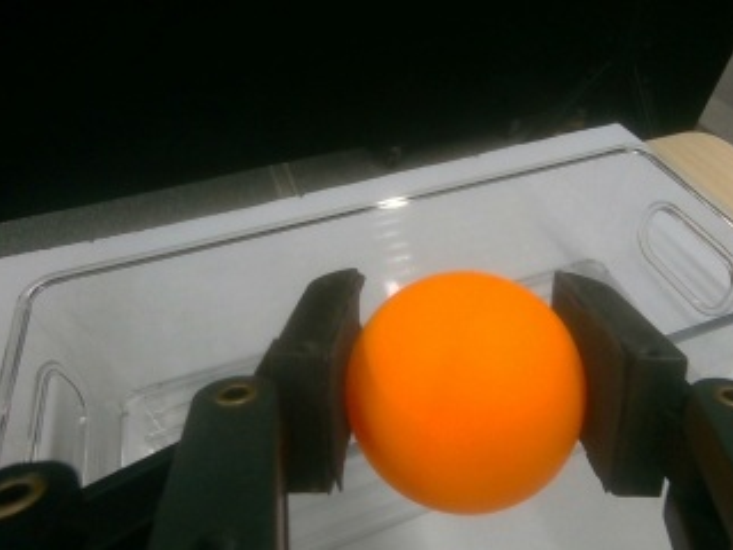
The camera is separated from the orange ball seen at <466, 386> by 7.4 centimeters.
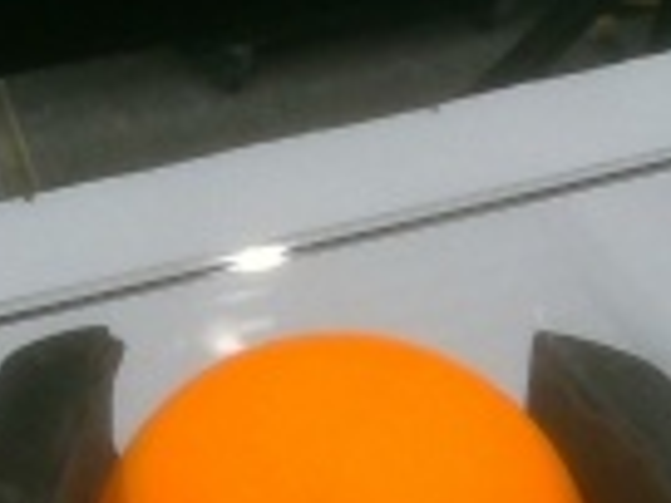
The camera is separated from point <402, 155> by 32.1 centimeters.
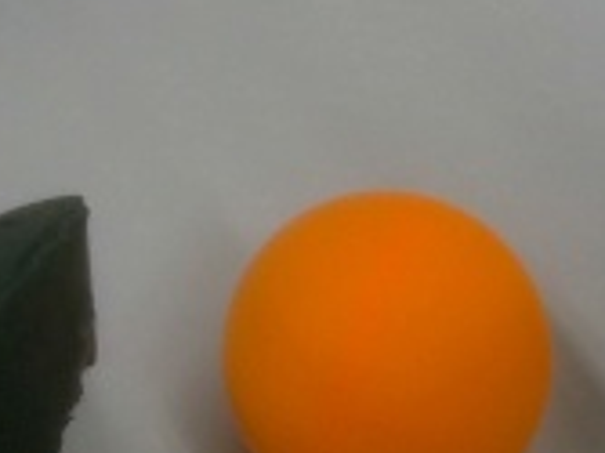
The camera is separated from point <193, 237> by 13.3 centimeters.
